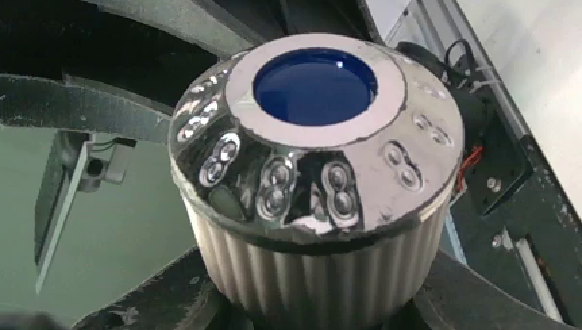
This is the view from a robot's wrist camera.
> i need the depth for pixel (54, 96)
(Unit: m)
The z-distance from the camera to pixel (54, 96) is 0.18 m.
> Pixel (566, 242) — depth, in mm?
The camera is separated from pixel (566, 242) by 453 mm.
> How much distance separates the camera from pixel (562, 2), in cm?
The range from the camera to pixel (562, 2) is 54 cm.
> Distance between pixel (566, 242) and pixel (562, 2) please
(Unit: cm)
The vector from pixel (566, 242) to pixel (562, 2) has a length of 24 cm.
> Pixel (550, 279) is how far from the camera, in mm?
From the lens, pixel (550, 279) is about 457 mm away.
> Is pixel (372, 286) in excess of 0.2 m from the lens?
no
